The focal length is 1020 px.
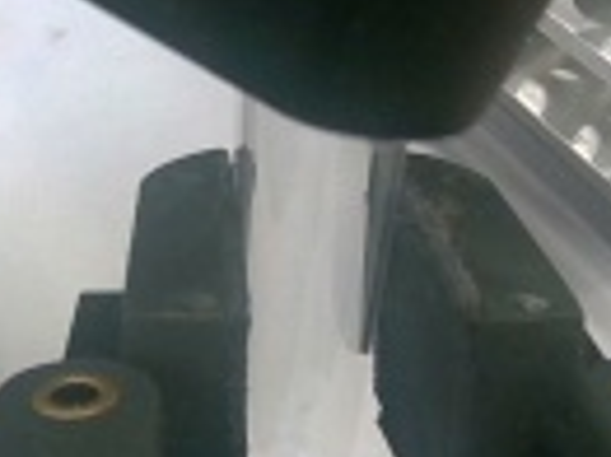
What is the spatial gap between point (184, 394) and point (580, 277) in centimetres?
17.2

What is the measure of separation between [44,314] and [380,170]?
17.3cm

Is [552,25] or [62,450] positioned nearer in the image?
[62,450]

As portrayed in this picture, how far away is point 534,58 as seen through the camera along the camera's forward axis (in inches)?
9.59

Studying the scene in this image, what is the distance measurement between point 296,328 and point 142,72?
0.21 m

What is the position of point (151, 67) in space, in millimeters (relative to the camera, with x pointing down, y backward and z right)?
(-46, -290, -45)

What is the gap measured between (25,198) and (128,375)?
0.20 meters

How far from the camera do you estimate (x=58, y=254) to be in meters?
0.25

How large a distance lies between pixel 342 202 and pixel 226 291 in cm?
1.2

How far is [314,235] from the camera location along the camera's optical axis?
0.08m

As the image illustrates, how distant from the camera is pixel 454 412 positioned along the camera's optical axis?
8.0 cm

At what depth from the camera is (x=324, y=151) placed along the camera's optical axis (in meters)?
0.08

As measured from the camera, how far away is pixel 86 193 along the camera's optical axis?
0.26 m

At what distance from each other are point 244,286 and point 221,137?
19.3 cm

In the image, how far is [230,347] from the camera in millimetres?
77

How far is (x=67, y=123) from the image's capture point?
10.94 inches

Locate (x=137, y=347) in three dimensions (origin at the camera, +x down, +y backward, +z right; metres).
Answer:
(0.009, -0.077, -0.013)

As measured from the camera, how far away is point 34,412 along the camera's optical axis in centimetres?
7.0

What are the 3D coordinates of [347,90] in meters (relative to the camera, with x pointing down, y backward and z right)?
(-0.009, -0.065, 0.003)
